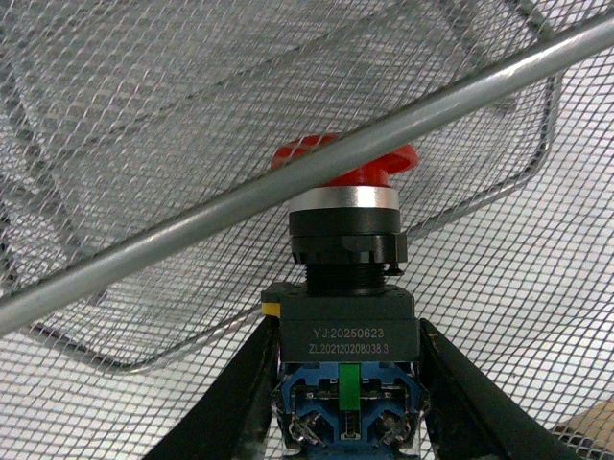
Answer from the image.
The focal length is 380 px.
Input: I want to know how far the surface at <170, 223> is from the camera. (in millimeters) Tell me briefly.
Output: The camera is separated from the surface at <170, 223> by 90 millimeters.
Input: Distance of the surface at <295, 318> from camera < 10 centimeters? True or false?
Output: true
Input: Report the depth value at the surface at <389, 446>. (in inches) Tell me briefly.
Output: Seen from the camera, the surface at <389, 446> lies at a depth of 3 inches.
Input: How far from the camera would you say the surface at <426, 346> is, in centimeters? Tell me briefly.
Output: The depth of the surface at <426, 346> is 9 centimeters.
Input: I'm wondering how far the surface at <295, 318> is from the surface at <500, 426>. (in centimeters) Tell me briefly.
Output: Measured point to point, the surface at <500, 426> and the surface at <295, 318> are 4 centimeters apart.
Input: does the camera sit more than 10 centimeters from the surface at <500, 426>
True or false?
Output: false
